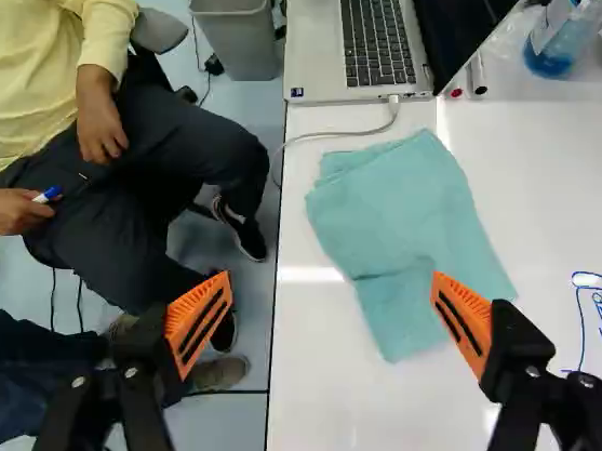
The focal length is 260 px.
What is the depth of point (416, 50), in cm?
40.7
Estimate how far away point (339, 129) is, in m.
0.372
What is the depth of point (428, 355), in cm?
26.5
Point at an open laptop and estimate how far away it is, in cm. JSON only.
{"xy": [349, 42], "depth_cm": 41.7}
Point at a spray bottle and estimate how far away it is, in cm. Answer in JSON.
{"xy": [576, 22], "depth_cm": 32.5}
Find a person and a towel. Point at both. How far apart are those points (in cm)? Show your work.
Person: at (69, 81), depth: about 51.4 cm
Towel: at (409, 223), depth: about 28.8 cm
Difference in the image plane: about 68.2 cm
Depth difference = 51.4 - 28.8 = 22.6 cm
Distance = sqrt(difference in the image plane^2 + depth difference^2) = sqrt(68.2^2 + 22.6^2) = 71.8 cm
